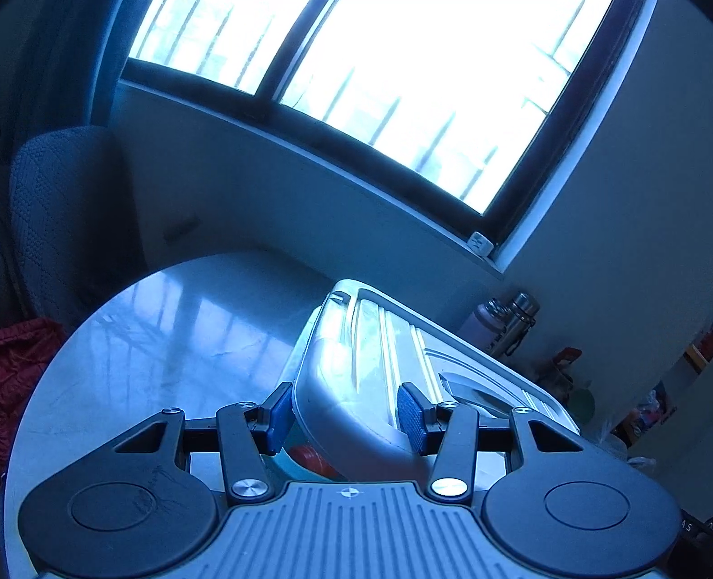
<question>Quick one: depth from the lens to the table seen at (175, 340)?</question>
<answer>Approximately 43.8 centimetres.</answer>
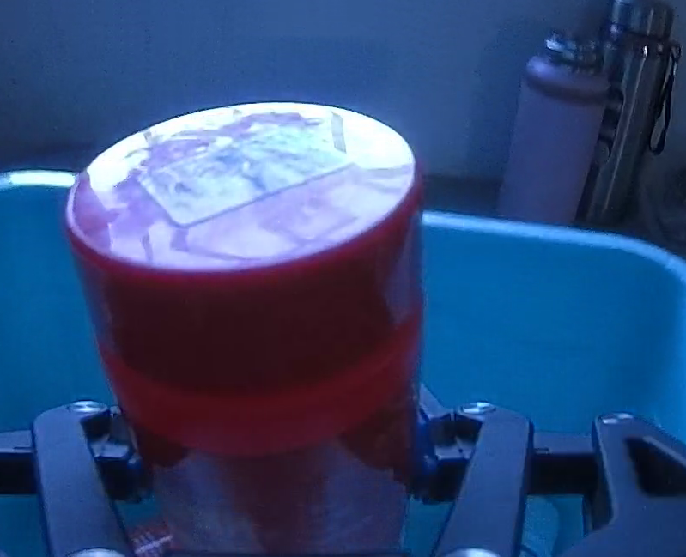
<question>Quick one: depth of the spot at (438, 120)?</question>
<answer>Approximately 64.9 centimetres.</answer>
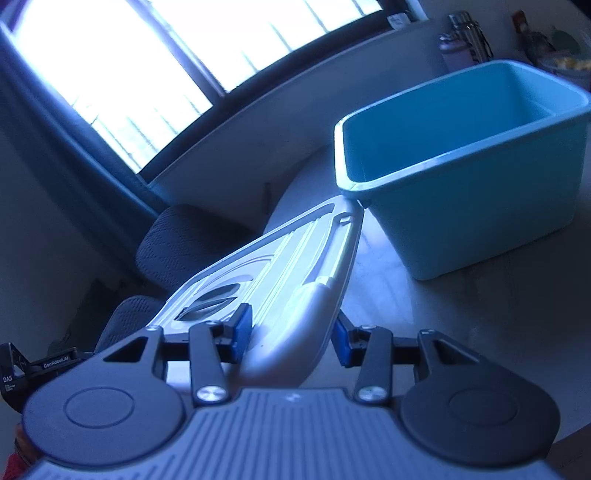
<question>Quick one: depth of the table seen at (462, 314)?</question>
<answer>Approximately 25.3 centimetres.</answer>
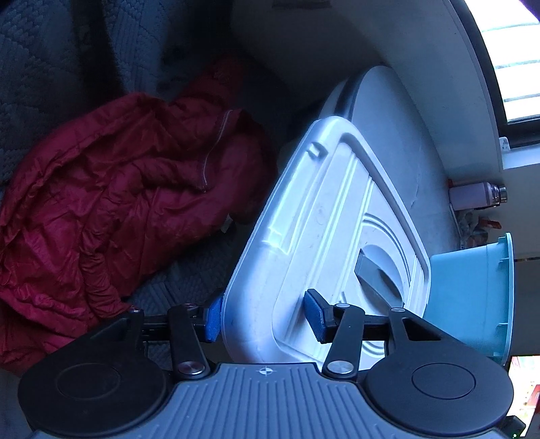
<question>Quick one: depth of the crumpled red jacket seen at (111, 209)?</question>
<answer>Approximately 27.7 centimetres.</answer>
